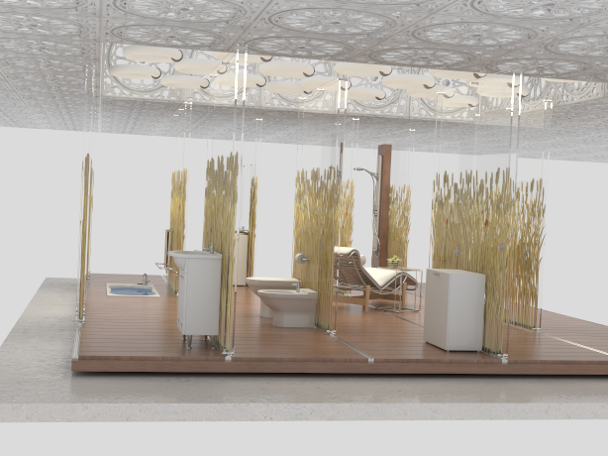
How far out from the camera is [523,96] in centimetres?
1257

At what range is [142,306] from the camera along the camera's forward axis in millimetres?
10475

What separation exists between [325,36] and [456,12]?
4.84 feet

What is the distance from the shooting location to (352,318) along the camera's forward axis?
10.3 metres

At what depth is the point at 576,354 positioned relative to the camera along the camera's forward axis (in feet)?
27.7

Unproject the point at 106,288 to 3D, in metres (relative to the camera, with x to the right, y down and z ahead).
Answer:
(-2.79, 0.86, 12.34)

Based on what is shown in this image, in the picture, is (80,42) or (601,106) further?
(601,106)

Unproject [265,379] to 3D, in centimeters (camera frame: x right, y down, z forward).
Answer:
(-32, 126, 733)

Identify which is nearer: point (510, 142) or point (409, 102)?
point (510, 142)

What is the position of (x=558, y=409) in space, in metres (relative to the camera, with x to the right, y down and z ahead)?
(2.00, 1.43, 6.98)

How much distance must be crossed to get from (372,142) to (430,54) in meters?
11.2

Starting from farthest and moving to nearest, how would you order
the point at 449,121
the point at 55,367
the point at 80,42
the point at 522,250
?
1. the point at 522,250
2. the point at 449,121
3. the point at 80,42
4. the point at 55,367

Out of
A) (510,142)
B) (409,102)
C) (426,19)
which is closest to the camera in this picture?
(426,19)

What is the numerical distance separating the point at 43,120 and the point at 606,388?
1321 cm

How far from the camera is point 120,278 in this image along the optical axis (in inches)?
556

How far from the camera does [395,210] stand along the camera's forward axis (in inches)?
575

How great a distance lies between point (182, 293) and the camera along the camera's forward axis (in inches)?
305

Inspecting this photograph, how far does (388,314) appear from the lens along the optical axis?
35.8 feet

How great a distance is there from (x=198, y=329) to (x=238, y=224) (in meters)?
1.04

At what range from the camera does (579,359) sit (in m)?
8.15

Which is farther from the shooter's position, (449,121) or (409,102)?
(409,102)

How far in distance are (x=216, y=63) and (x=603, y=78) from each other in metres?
4.70

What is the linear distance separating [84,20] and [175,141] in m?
5.39
